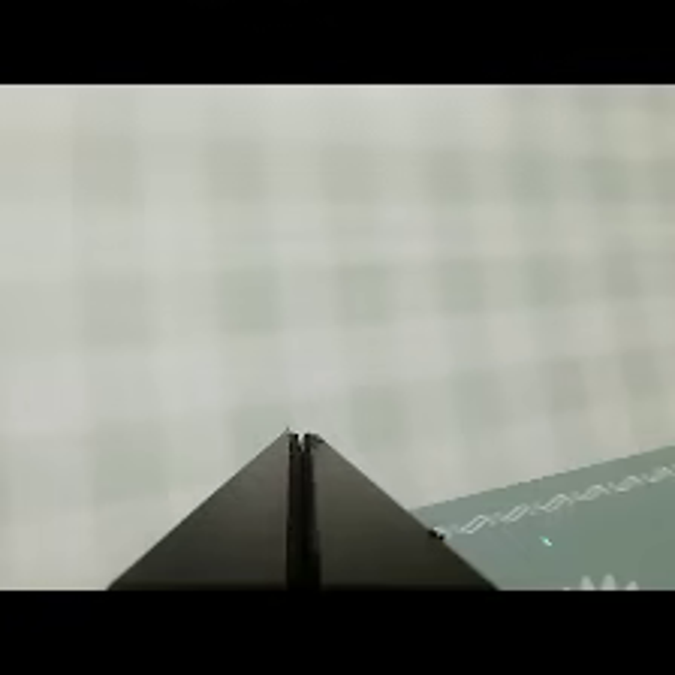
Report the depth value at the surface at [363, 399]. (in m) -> 0.446 m from the camera.
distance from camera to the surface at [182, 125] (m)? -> 0.430 m.
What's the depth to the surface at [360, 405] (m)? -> Around 0.445 m.
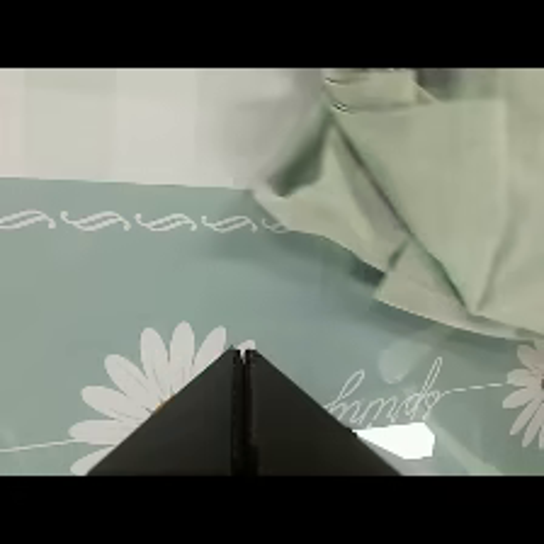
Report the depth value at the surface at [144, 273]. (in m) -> 0.295 m from the camera.
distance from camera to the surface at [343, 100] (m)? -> 0.312 m.
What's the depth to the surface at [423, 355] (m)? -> Around 0.392 m.
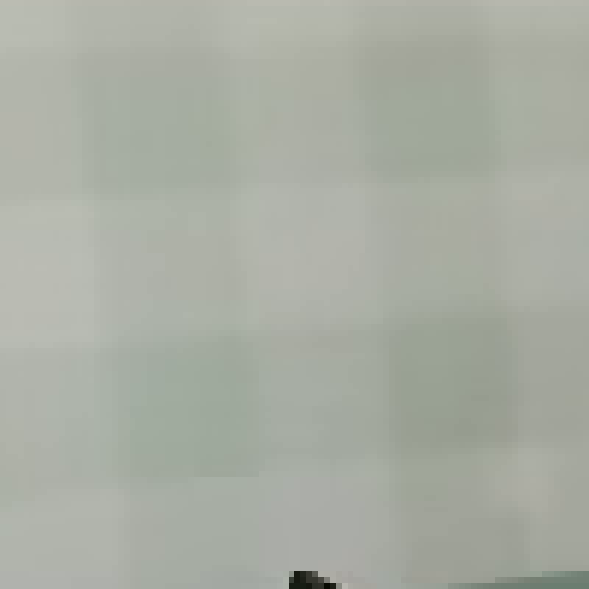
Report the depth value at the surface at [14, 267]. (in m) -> 0.358 m from the camera.
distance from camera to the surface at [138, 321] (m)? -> 0.370 m.
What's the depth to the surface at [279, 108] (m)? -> Around 0.387 m.
